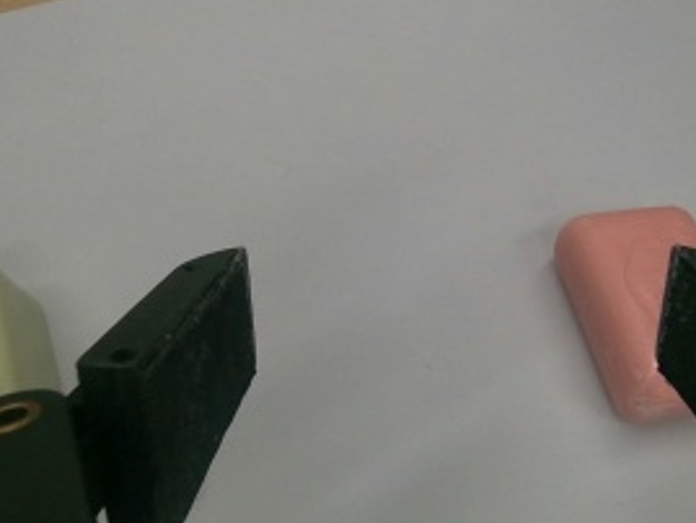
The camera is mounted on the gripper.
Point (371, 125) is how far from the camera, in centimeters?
28 centimeters
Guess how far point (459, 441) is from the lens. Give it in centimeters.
19 centimeters
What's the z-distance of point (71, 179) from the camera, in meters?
0.26 meters
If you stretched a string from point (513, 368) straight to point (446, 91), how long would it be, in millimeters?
156 millimeters
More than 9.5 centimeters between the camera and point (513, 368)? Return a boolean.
True
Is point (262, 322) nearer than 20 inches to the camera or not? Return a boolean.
True
